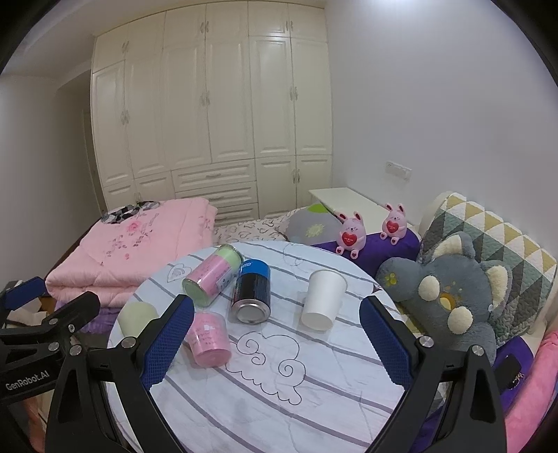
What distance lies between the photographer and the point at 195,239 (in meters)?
1.05

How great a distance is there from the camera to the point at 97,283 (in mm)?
710

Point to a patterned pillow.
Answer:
[495, 237]

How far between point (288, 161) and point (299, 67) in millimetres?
977

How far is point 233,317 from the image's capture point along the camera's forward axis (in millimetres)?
362

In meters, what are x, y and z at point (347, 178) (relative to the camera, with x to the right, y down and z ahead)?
(0.661, -0.558, 1.858)

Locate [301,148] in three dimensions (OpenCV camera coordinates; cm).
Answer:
(25.5, -87.1, 195.5)

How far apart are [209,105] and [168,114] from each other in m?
0.38

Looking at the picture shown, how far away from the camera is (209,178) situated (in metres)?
1.88

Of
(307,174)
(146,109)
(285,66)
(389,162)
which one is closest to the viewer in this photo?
(389,162)

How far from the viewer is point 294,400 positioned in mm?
222

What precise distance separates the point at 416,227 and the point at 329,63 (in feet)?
5.96

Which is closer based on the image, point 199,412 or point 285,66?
point 199,412

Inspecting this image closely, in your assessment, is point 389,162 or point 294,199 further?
point 294,199

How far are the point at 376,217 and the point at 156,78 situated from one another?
2.15 m

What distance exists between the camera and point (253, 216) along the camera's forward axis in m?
2.16

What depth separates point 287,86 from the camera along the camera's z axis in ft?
5.34

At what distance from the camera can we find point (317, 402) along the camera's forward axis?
21.7 cm
